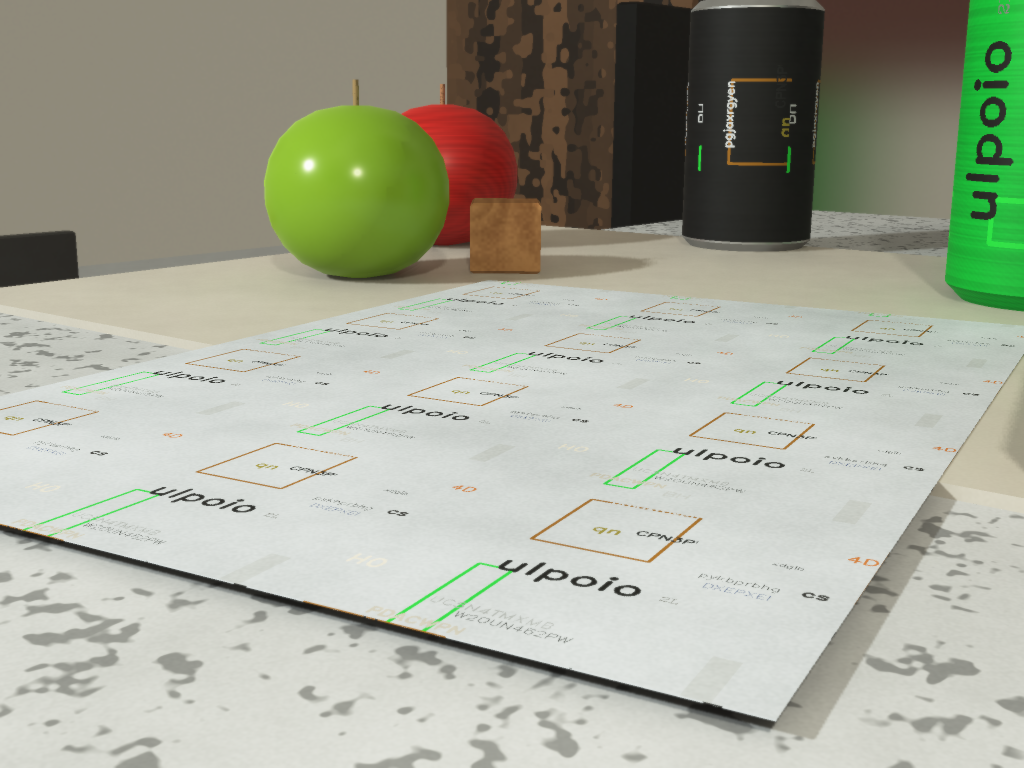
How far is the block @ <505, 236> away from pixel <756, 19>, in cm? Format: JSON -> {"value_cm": 17.5}
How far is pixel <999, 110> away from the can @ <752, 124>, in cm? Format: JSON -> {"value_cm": 17.7}
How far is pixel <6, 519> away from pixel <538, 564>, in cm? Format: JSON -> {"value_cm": 9.2}
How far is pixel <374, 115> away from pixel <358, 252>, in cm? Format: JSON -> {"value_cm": 5.5}
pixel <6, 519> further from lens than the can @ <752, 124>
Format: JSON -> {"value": false}
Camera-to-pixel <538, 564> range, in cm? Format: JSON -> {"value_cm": 18.4}
